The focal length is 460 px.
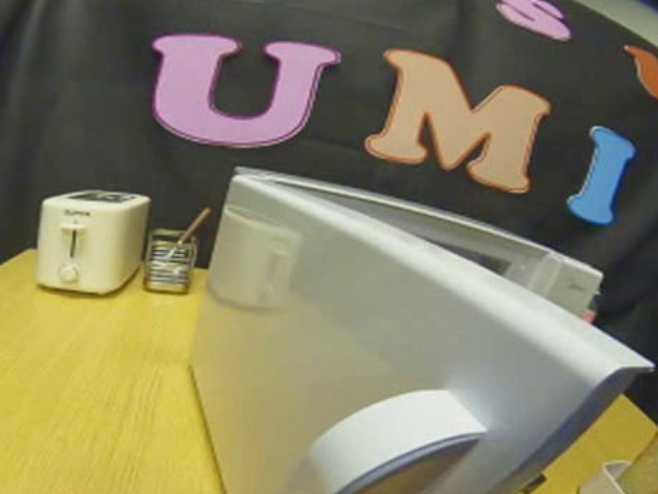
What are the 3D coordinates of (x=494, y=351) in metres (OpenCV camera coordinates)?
(0.041, 0.026, 0.104)

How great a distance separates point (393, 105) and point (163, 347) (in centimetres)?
58.8

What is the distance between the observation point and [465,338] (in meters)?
0.11

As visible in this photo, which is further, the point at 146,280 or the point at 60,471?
the point at 146,280

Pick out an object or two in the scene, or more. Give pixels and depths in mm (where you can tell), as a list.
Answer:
- white toaster [91,240]: 527 mm
- wire utensil holder [169,260]
- door handle [353,470]: 94 mm

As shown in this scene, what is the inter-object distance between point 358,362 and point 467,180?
74.5 cm

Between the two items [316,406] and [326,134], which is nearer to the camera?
[316,406]

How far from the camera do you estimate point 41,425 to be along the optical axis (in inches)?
10.87

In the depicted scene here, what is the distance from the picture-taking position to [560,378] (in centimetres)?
8.4

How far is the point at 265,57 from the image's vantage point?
0.71 metres

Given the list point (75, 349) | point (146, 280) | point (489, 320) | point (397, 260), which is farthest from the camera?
point (146, 280)

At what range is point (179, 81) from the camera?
27.40 inches

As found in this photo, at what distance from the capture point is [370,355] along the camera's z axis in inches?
5.93

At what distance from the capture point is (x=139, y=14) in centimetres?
64.2

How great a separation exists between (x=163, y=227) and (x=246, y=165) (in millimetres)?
194

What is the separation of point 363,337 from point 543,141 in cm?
85.1

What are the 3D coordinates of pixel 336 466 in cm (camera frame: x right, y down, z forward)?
(0.5, 5.9, 9.8)

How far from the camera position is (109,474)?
25.2 cm
